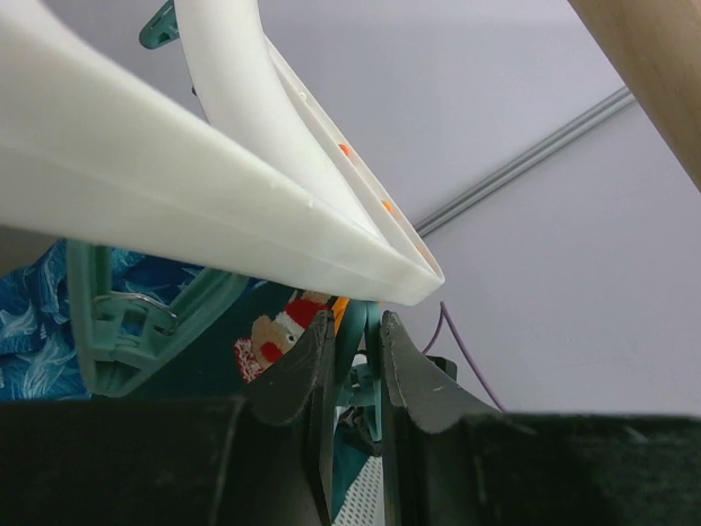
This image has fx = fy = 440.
Q1. Work out how far the spot at 423,113 is from the spot at 646,382. Measure in cm. Roughly is fine. Number only.
A1. 60

Q2. Which of the spot at 565,312 and the spot at 446,225 is at the front, depth-wise?
A2. spot at 565,312

Q3. Find the distance between the spot at 646,382 and the camera. Measure in cm. Roughly is fine. Number only.
A3. 72

Q4. So is the spot at 423,113 further from the camera than 190 cm, would you say? Yes or no?
A4. No

